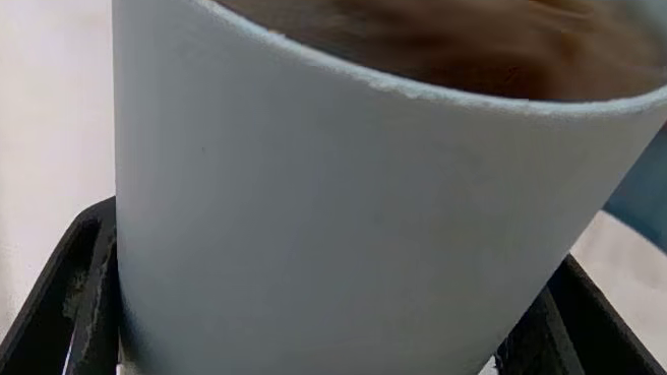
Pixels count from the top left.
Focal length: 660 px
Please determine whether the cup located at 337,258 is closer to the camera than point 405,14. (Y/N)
Y

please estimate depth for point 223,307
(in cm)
7

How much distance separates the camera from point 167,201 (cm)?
7

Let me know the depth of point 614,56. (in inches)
4

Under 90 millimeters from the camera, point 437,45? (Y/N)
N

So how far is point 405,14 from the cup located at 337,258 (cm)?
6

